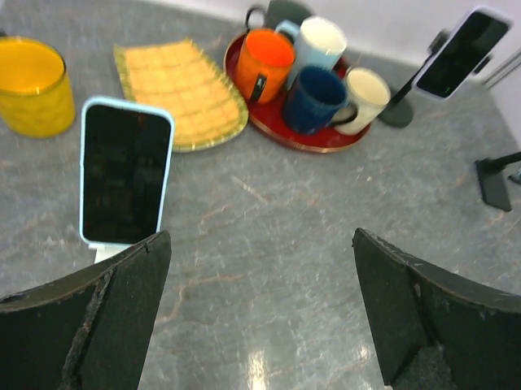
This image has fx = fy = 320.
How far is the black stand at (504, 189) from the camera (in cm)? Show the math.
Physical span ≈ 11.3 cm
Endpoints: (498, 158), (508, 210)
Span in the image = √((508 - 498)² + (210 - 158)²) = 53 px
Distance = focal length · physical span / span in the image = 320 · 11.3 / 53 = 68.2 cm
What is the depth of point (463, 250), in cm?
57.2
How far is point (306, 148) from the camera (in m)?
0.52
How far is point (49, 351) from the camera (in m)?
0.07
